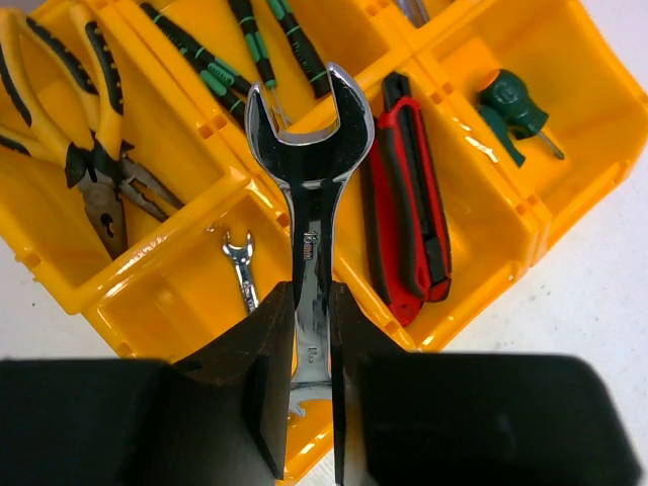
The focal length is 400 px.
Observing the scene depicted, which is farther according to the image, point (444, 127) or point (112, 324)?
point (444, 127)

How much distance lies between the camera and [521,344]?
0.33 meters

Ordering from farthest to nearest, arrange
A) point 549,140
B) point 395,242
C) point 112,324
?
1. point 549,140
2. point 395,242
3. point 112,324

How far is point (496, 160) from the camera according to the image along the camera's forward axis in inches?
9.56

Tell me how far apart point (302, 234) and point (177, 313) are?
19.6 centimetres

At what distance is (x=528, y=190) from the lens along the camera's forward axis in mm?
246

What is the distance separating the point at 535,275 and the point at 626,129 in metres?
0.13

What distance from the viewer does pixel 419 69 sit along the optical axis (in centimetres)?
23.6

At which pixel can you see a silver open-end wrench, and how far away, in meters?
[310,152], 0.101 meters

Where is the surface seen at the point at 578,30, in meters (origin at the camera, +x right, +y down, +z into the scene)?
(0.170, -0.147, 0.264)

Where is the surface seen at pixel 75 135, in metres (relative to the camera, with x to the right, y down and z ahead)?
(-0.175, -0.079, 0.272)

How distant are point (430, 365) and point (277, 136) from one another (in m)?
0.08

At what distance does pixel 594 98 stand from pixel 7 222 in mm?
381

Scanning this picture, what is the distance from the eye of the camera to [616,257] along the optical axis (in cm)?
34.8

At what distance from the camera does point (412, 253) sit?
263mm

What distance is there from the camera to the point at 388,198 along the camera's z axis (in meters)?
0.28

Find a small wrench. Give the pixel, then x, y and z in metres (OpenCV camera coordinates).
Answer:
(241, 265), at (-0.062, 0.013, 0.288)

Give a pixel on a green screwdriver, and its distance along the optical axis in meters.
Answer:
(512, 111), 0.301 meters

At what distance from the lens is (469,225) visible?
29.6 cm
